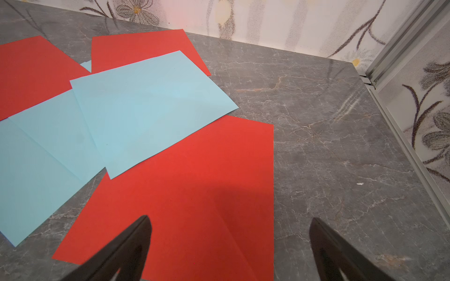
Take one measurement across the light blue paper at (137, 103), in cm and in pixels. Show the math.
Actual span ~ 20.3 cm
Endpoints: (89, 130), (199, 69)
Span in the image = sqrt((199 - 89)**2 + (130 - 69)**2) = 126 px
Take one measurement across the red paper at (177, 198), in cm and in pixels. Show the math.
Actual span ~ 19.8 cm
Endpoints: (90, 198), (273, 198)
Span in the image = 273 - 90 = 183 px
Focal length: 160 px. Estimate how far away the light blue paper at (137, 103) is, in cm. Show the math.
Distance from the camera = focal length * actual span / span in the image = 160 * 20.3 / 126 = 25.8 cm
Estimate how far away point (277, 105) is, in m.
0.28
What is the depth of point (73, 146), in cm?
19.7
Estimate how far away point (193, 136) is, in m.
0.22
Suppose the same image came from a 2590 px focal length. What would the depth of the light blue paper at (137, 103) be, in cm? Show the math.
Distance from the camera = focal length * actual span / span in the image = 2590 * 20.3 / 126 = 417.3 cm
